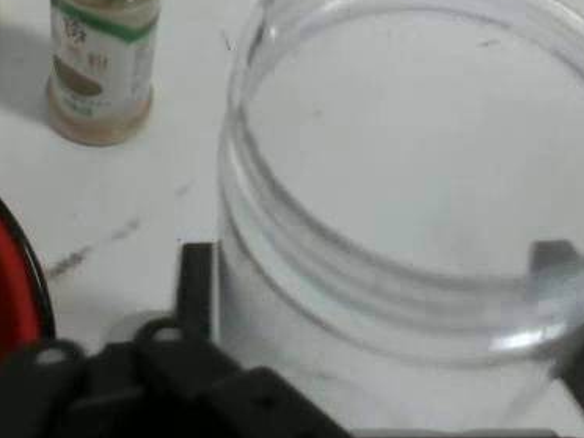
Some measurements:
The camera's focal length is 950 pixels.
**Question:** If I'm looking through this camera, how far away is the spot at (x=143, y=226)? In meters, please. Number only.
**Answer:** 0.32

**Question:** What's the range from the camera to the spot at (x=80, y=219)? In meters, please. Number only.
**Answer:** 0.32

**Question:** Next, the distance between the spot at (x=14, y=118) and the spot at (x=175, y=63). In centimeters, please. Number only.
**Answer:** 7

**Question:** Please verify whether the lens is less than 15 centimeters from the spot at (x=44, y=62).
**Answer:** no

